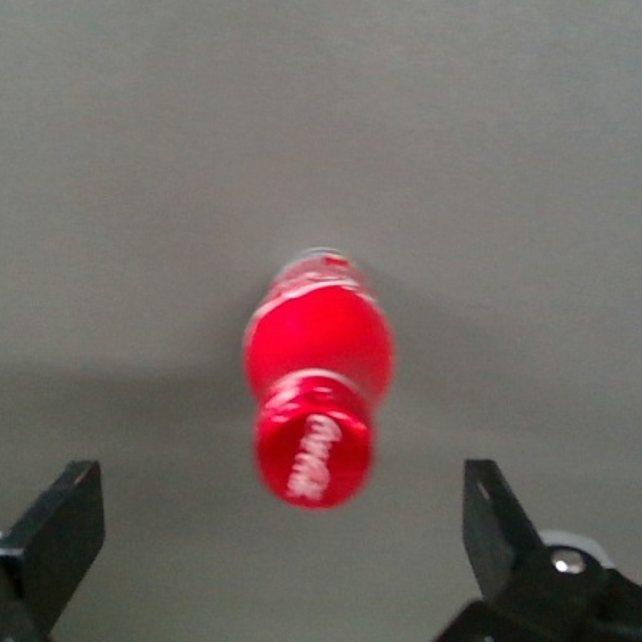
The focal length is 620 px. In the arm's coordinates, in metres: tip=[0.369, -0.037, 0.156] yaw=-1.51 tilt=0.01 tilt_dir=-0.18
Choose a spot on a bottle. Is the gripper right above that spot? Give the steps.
Bottle: pixel (316, 338)
Going straight down, the gripper lands at: (276, 471)
Gap right in the picture ≈ 0.011 m
Gap up in the picture ≈ 0.028 m
Picture right, in the arm's axes = (cos(yaw), sin(yaw)) = (cos(-1.51), sin(-1.51)) = (0.061, -0.998)
Picture up, in the arm's axes = (-sin(yaw), cos(yaw)) = (0.998, 0.061)
Move = gap right * picture right + gap up * picture up = 0.011 * (0.061, -0.998) + 0.028 * (0.998, 0.061) = (0.029, -0.009) m
Target = tip + move = (0.369, -0.037) + (0.029, -0.009) = (0.398, -0.046) m
Distance to move = sqrt(0.029^2 + (-0.009)^2) = 0.030 m
Lined up (within 0.02 m)? 0.030 >= 0.02, so no
